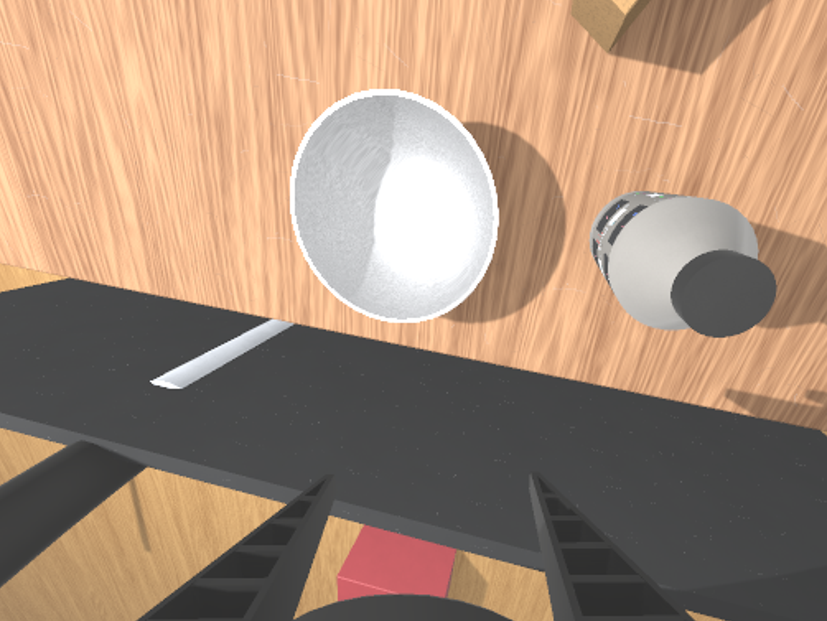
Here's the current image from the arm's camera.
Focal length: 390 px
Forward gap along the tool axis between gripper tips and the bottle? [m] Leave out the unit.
0.073
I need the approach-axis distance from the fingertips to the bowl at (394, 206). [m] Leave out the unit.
0.238
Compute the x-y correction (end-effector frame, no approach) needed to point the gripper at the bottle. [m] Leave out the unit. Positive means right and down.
[+0.095, -0.061]
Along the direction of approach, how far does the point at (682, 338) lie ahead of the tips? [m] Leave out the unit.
0.199
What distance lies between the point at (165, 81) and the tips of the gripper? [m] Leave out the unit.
0.394
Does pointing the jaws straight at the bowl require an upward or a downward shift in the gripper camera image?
up
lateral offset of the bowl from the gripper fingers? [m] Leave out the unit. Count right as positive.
-0.045
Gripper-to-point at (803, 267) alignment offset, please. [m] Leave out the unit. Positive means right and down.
[+0.252, -0.033]
